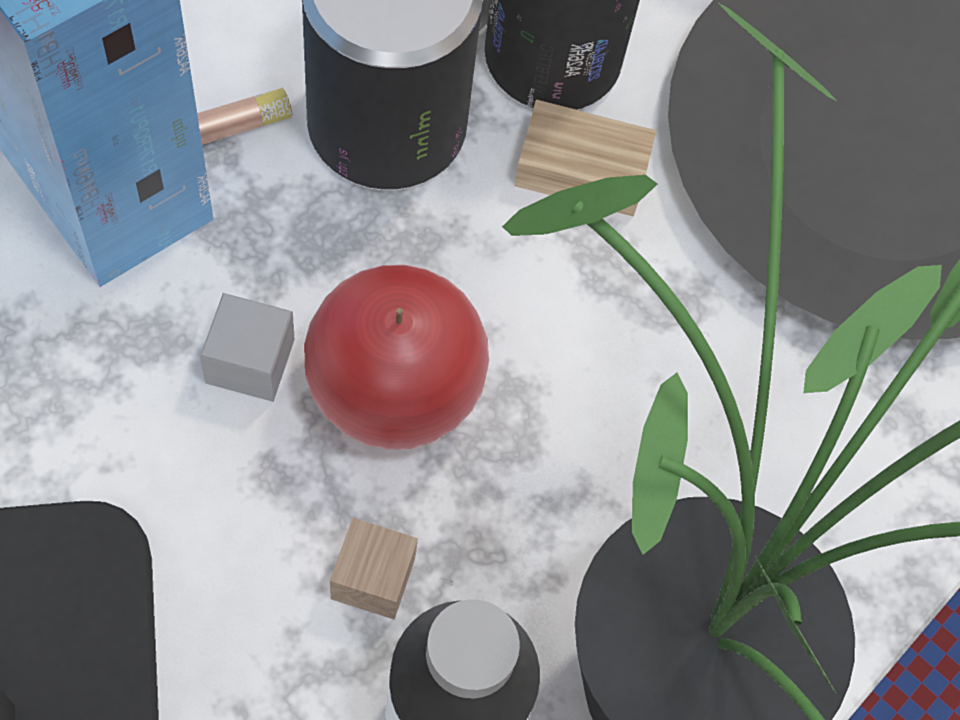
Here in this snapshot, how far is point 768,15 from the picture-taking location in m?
0.82

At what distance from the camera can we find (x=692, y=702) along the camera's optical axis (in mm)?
604

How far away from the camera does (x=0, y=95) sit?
2.243 feet

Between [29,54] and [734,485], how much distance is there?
343 millimetres

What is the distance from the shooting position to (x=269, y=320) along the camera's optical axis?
2.353 ft

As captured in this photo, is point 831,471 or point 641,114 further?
point 641,114

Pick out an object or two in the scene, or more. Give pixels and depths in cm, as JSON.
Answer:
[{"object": "block", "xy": [580, 150], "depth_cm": 77.0}, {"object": "cube", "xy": [373, 568], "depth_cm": 68.1}]

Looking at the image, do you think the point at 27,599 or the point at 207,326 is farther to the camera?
the point at 207,326

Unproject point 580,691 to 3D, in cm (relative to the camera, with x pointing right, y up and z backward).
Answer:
(4.1, -13.5, -69.6)

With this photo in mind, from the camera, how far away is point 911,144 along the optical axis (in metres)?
0.81

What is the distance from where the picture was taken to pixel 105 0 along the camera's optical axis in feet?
1.92

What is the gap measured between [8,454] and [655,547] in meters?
0.28

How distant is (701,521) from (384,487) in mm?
154

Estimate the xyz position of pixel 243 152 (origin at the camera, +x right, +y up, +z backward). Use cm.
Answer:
(-10.8, 9.5, -78.3)

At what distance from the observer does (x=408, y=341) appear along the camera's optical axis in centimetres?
67.5

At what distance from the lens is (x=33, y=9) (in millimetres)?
580

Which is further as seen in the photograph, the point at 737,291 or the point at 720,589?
the point at 737,291

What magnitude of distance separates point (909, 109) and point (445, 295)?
0.27 metres
